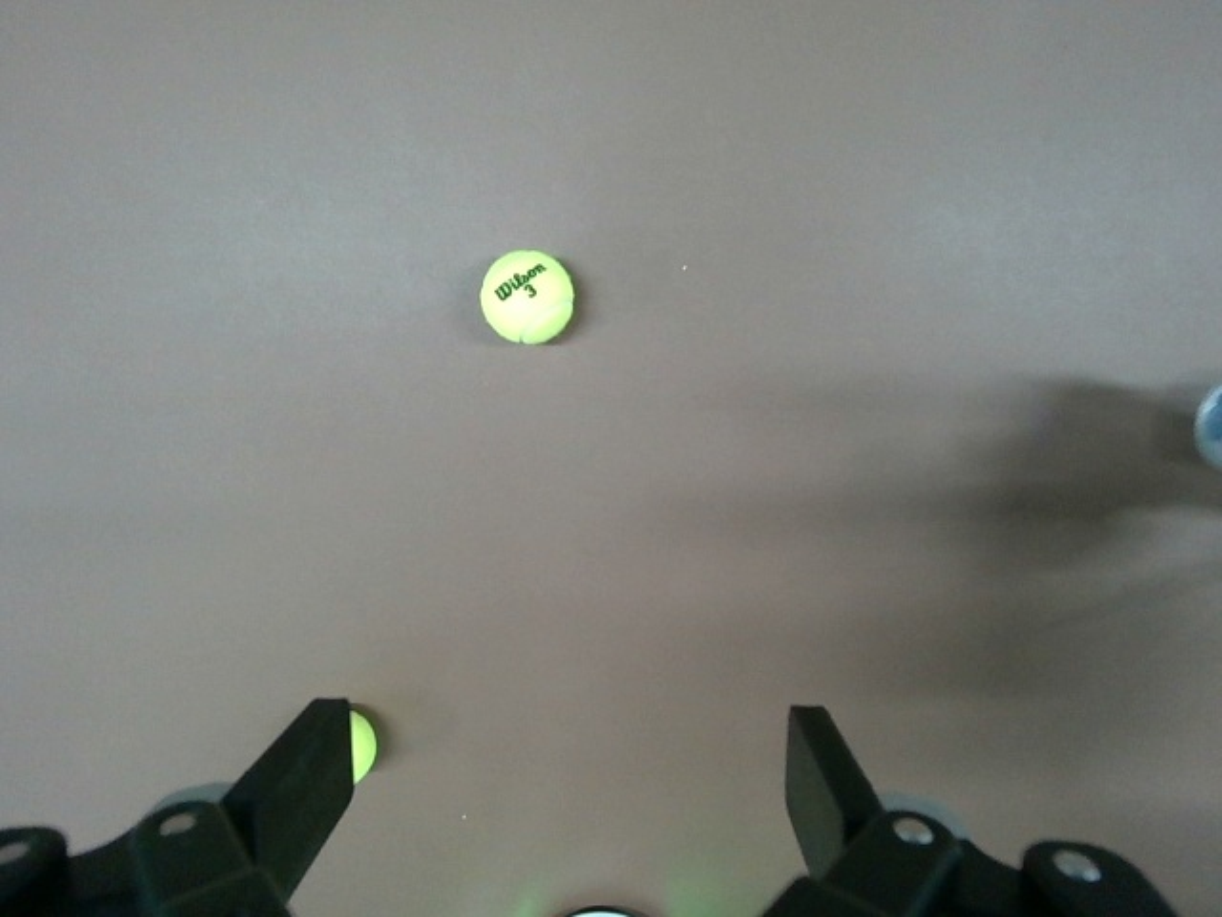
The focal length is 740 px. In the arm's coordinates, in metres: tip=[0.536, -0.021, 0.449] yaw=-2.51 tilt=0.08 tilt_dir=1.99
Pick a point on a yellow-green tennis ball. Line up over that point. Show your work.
Yellow-green tennis ball: pixel (527, 285)
Where the gripper would land: (613, 449)
Error right in the image ≈ -0.057 m
Error up in the image ≈ 0.129 m
Image right, in the arm's axes = (cos(yaw), sin(yaw)) = (cos(-2.51), sin(-2.51)) = (-0.807, -0.590)
Image up, in the arm's axes = (-sin(yaw), cos(yaw)) = (0.590, -0.807)
Move = error right × image right + error up × image up = -0.057 × (-0.807, -0.590) + 0.129 × (0.590, -0.807) = (0.122, -0.070) m
Target = tip + move = (0.536, -0.021) + (0.122, -0.070) = (0.658, -0.091) m
Distance to move = √(0.122² + (-0.070)²) = 0.141 m
Lined up already (within 0.02 m)? 0.141 ≥ 0.02, so no
